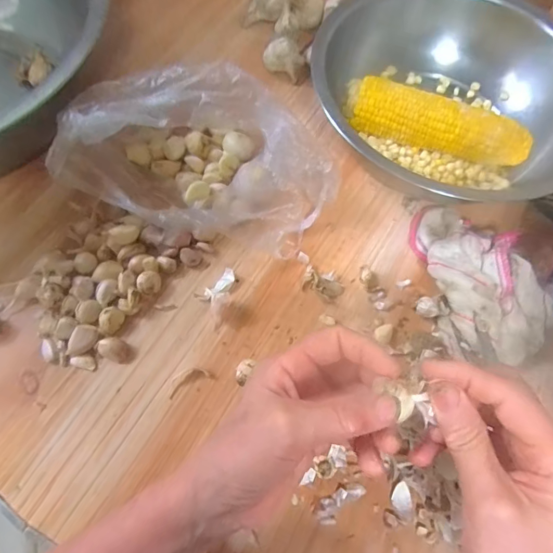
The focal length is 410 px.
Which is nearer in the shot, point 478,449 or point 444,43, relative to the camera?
point 478,449

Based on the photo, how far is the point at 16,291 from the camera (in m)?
0.357

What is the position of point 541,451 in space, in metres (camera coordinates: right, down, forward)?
(0.126, 0.083, 0.194)

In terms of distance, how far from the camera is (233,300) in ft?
1.220

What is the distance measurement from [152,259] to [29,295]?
106 mm

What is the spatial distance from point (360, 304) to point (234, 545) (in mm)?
212

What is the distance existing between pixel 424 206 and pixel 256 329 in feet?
0.690

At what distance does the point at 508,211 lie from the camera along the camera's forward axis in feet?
1.406

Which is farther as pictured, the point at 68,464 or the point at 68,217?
the point at 68,217

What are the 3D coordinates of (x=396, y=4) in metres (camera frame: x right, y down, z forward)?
(0.114, -0.258, 0.388)

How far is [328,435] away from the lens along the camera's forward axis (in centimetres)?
21.7

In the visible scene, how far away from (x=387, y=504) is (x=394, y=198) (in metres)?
0.277

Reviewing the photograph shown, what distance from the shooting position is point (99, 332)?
35.0 centimetres

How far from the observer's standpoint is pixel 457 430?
21.9 centimetres

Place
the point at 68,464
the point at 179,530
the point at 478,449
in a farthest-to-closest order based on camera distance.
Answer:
the point at 68,464
the point at 179,530
the point at 478,449

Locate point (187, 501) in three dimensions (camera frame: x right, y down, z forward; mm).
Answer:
(-49, 123, 228)

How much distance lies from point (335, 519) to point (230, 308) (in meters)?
0.185

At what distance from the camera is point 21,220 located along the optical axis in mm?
393

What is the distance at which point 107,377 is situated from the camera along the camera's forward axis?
34.4 cm

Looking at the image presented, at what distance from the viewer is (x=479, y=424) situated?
216 mm

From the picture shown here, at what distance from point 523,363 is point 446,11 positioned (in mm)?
337

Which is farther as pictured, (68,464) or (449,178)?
(449,178)

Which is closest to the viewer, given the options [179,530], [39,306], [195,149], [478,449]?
[478,449]
